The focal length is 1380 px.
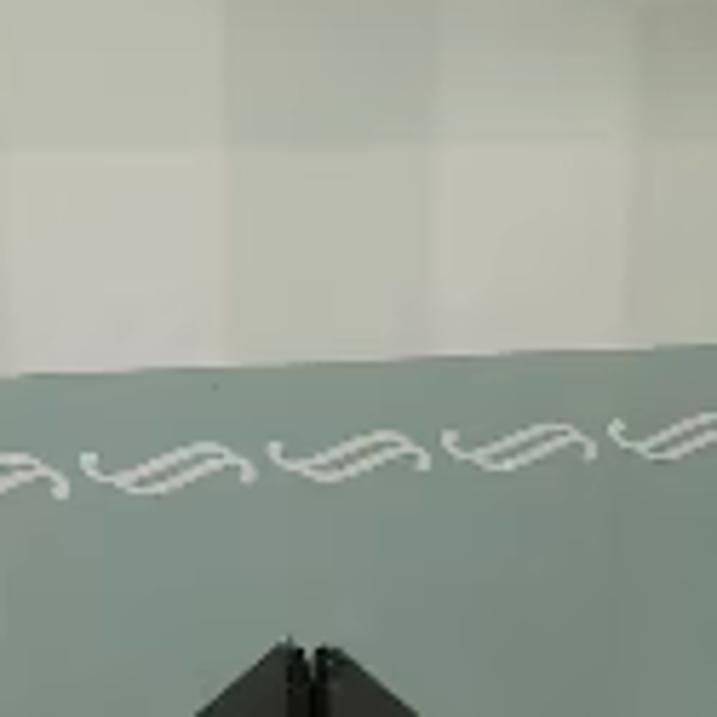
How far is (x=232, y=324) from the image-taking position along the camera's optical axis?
25.7 cm

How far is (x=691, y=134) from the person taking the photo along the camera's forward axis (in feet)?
0.902

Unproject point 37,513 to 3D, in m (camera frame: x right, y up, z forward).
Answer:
(-0.059, -0.029, 0.253)

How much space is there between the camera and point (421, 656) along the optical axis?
277mm

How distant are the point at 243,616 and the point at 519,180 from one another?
0.326ft

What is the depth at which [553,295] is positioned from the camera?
273 millimetres

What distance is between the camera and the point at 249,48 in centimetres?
25.0

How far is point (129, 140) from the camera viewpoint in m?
0.247

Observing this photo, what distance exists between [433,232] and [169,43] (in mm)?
59

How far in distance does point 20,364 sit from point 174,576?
0.050 metres

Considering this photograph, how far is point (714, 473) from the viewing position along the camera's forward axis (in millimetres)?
288

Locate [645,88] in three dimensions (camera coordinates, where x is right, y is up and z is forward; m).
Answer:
(0.055, 0.051, 0.271)

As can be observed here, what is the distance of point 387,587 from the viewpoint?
27.3cm

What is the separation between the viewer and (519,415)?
27.5 cm

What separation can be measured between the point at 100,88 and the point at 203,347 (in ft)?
0.161

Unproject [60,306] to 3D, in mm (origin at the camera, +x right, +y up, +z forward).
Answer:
(-54, 9, 249)

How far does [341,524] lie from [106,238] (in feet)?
0.233

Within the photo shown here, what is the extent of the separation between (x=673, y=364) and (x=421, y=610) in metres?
0.072
